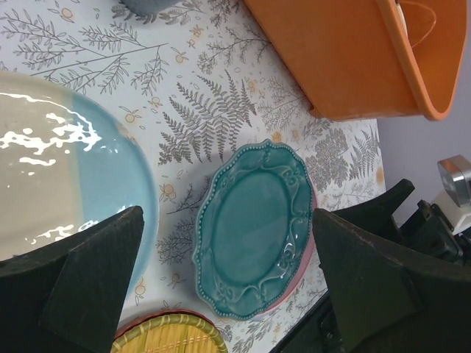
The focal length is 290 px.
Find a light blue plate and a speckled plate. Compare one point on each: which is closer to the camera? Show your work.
Light blue plate: at (254, 215), depth ≈ 33.2 cm
Speckled plate: at (74, 169), depth ≈ 22.4 cm
Compare the depths: 22.4 < 33.2
Closer to the camera: speckled plate
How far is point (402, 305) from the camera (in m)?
0.07
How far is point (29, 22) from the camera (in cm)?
22.0
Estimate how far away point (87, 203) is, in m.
0.23
